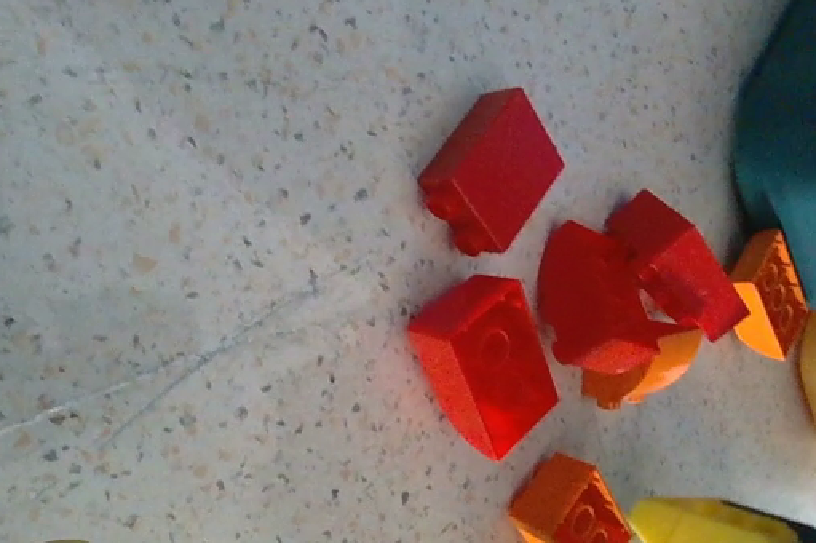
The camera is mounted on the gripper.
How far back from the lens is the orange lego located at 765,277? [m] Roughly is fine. 0.29 meters
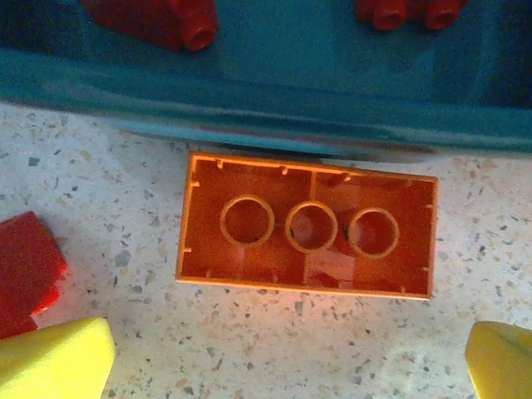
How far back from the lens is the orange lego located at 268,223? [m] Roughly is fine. 0.09 meters
